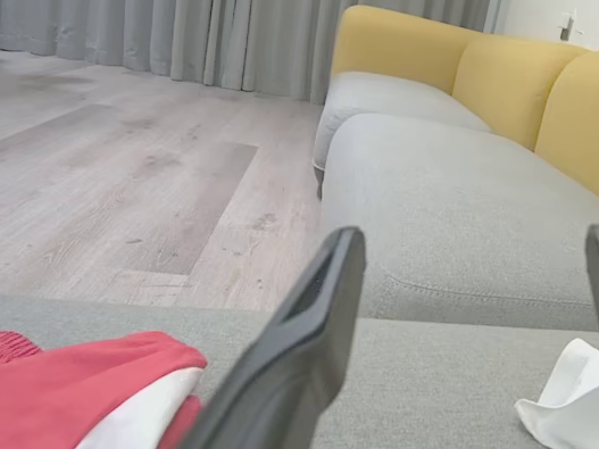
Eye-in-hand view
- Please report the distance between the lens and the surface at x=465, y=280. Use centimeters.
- 62.3 cm
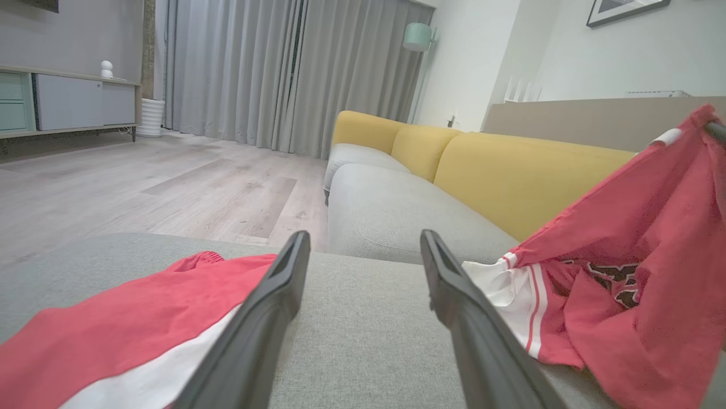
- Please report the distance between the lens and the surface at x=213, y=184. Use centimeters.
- 177.6 cm
